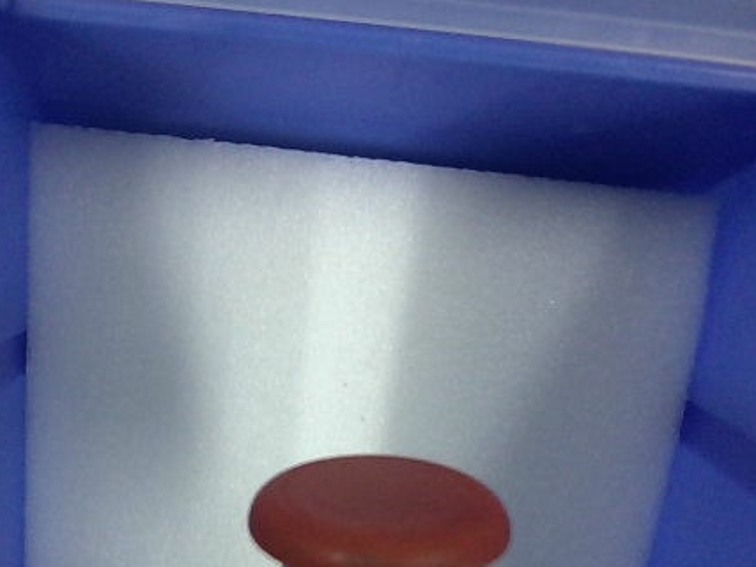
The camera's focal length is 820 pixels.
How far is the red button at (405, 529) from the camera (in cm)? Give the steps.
True size: about 4.0 cm
Opposite edges: (250, 529), (509, 529)
Size in pixels = 509 - 250 = 259 px
Distance from the camera = focal length * true size / size in pixels = 820 * 4.0 / 259 = 12.7 cm
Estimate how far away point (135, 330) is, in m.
0.215
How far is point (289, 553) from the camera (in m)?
0.123
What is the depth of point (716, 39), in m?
0.159
